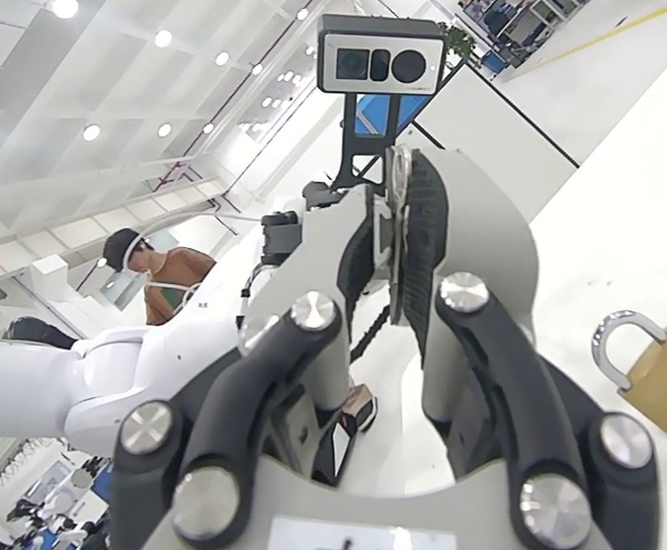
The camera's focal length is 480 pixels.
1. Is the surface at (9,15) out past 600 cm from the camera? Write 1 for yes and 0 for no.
0
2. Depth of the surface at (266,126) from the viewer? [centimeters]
around 618.1 cm
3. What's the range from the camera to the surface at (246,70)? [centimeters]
around 608.9 cm
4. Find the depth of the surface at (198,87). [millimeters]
around 5782 mm
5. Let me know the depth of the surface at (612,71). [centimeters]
around 294.5 cm
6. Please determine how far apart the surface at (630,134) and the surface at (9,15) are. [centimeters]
around 410.3 cm
